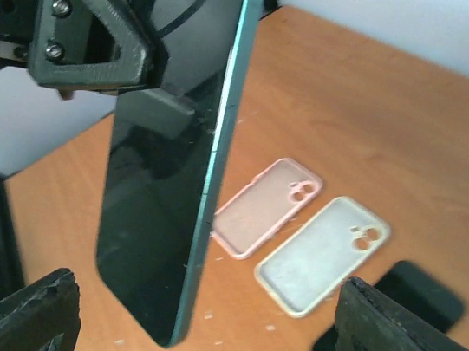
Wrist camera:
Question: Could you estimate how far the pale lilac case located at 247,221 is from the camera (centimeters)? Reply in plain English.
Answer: The pale lilac case located at 247,221 appears at a camera distance of 45.1 cm.

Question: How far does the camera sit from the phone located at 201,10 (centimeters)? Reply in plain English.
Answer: In camera coordinates, the phone located at 201,10 has a depth of 11.5 cm.

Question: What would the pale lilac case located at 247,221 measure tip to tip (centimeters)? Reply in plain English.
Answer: In the real world, the longest dimension of the pale lilac case located at 247,221 is about 15.8 cm.

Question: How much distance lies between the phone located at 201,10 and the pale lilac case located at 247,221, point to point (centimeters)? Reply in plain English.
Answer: Going straight from the phone located at 201,10 to the pale lilac case located at 247,221 covers 36.2 cm.

